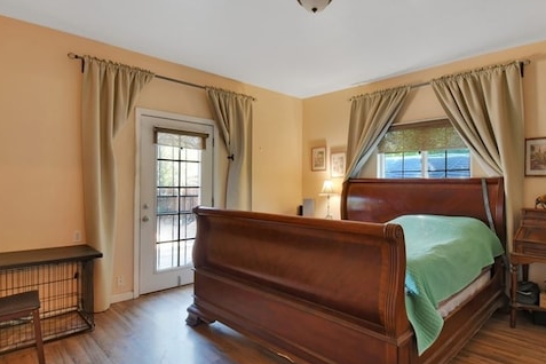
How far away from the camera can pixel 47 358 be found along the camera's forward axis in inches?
101

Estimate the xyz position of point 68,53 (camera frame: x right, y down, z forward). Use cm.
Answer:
(-202, -129, 338)

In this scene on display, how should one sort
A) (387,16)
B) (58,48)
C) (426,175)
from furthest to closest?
1. (426,175)
2. (58,48)
3. (387,16)

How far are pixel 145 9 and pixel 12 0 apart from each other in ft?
3.48

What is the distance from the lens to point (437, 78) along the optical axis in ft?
12.5

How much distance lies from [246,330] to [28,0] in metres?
3.22

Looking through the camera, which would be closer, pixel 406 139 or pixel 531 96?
pixel 531 96

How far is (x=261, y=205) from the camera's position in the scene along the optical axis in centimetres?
504

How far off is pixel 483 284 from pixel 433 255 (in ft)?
3.42

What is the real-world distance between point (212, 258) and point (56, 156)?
186 centimetres

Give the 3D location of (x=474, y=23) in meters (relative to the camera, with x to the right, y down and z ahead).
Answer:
(1.85, -1.46, 2.83)

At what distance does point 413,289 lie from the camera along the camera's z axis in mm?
1855

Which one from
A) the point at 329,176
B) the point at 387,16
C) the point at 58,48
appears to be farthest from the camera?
the point at 329,176

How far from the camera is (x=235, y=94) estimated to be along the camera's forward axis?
4.62 metres

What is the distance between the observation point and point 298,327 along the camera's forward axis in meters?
2.18

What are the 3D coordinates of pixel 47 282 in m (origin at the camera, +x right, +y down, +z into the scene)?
(-2.15, 0.96, 3.29)

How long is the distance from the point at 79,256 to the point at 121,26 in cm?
217

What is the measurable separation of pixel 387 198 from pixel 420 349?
99.0 inches

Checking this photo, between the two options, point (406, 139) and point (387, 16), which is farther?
point (406, 139)

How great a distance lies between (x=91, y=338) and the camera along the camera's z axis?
2.87 m

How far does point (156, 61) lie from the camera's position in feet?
13.1

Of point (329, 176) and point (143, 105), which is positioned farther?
point (329, 176)

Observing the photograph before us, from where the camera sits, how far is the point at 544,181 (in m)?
3.09
